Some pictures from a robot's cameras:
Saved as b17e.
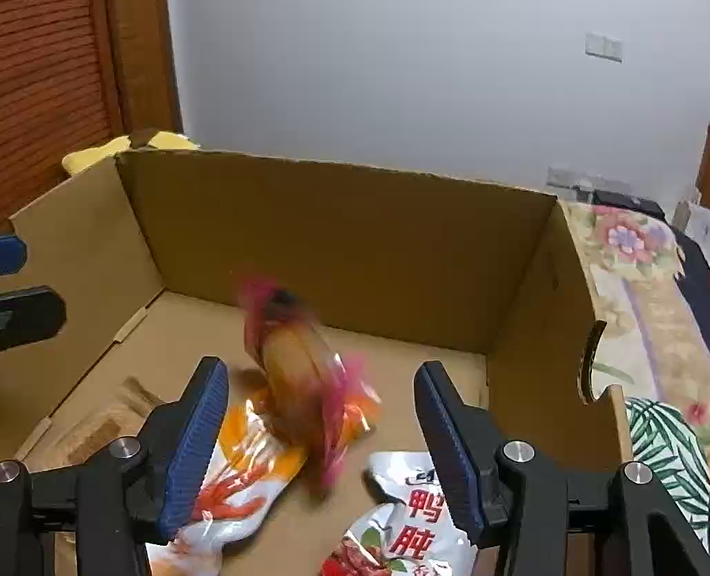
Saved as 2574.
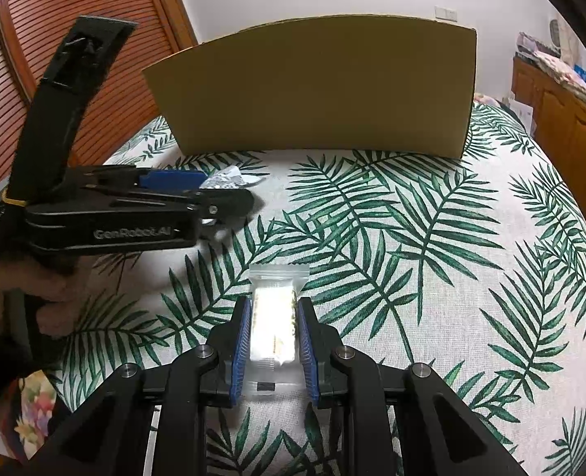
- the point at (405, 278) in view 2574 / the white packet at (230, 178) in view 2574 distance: 14.7 cm
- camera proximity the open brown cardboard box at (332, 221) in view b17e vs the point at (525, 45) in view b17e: the open brown cardboard box at (332, 221) in view b17e
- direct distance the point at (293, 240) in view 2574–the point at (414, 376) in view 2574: 11.5 cm
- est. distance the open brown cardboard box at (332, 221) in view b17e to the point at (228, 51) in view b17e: 187.5 cm
